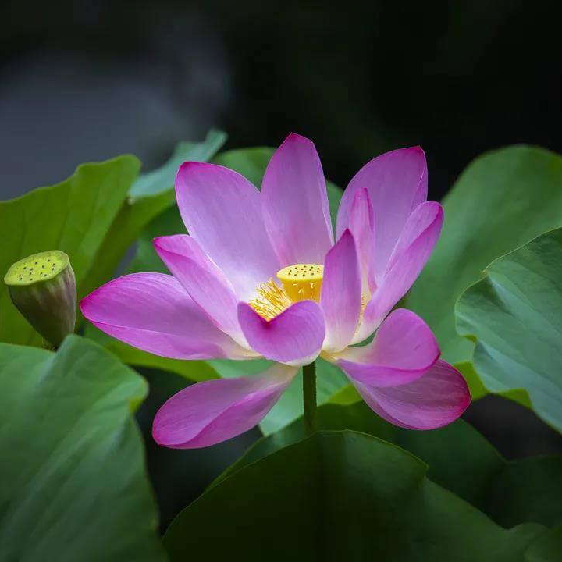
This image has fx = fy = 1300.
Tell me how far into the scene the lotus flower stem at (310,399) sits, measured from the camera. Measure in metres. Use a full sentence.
Seen from the camera, the lotus flower stem at (310,399) lies at a depth of 0.745m.
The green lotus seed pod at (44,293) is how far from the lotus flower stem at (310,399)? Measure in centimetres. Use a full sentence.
A string stretched from the lotus flower stem at (310,399) to the green lotus seed pod at (44,293) would measure 16.6cm.
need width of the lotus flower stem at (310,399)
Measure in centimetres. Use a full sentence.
To fit around the lotus flower stem at (310,399), the fingers should spread 0.8cm.
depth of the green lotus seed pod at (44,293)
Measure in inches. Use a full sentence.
The green lotus seed pod at (44,293) sits 30.0in from the camera.
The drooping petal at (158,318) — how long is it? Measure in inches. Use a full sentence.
Tip to tip, the drooping petal at (158,318) measures about 3.8in.
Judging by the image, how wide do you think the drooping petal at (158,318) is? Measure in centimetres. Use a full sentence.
The physical width of the drooping petal at (158,318) comes out to 4.2cm.
